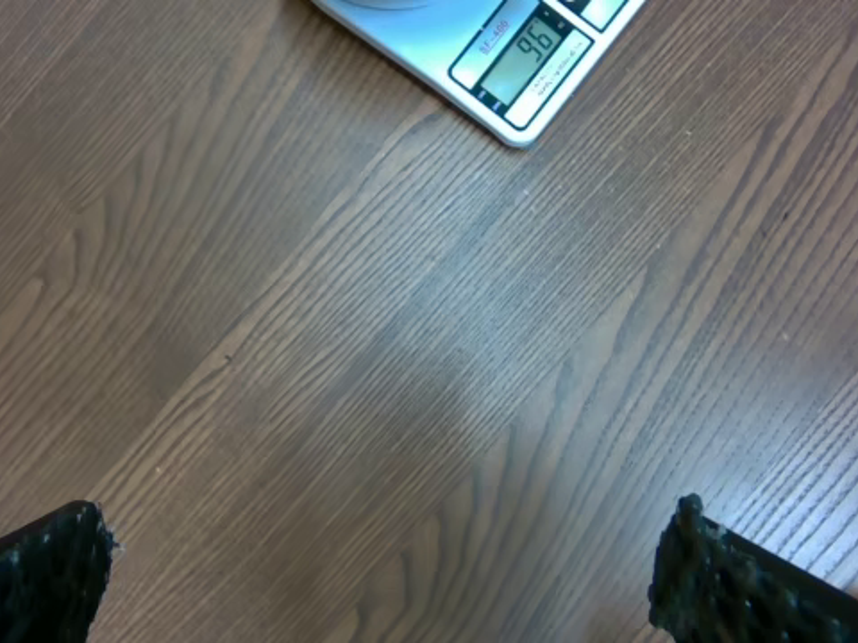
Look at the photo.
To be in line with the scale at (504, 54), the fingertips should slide 6.6 cm to the right.
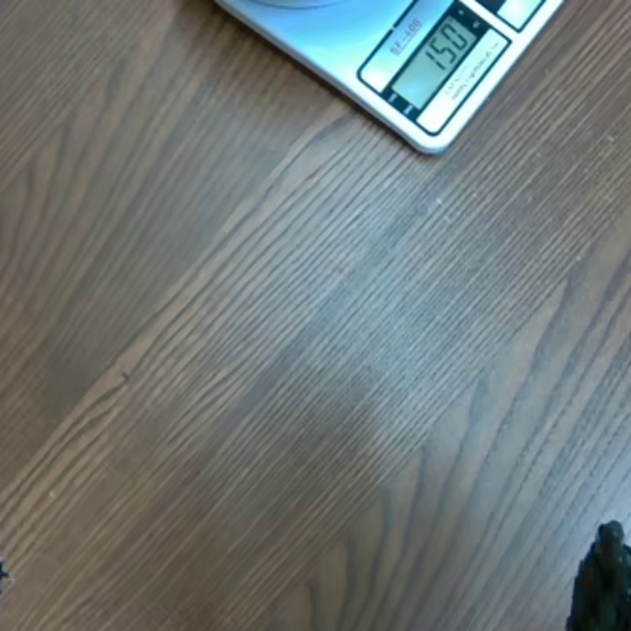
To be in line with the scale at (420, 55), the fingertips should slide 7.1 cm to the right.
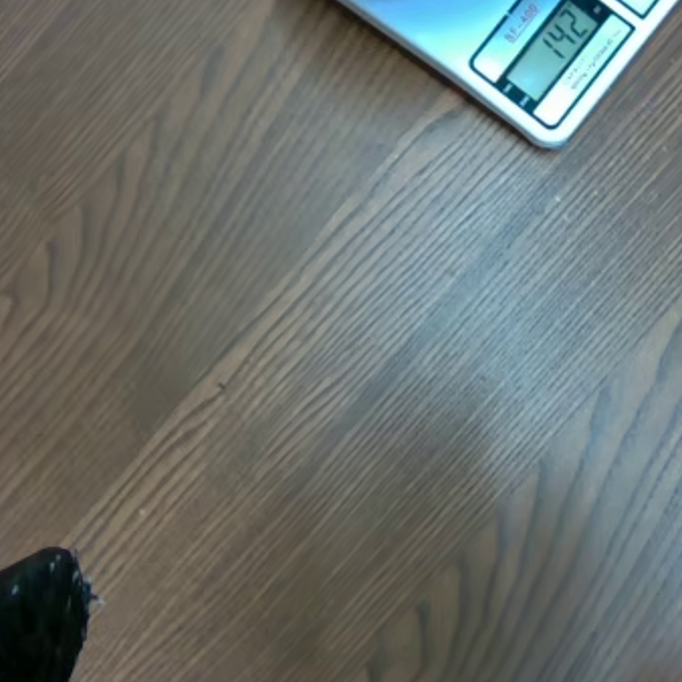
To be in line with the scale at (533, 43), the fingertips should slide 6.8 cm to the right.
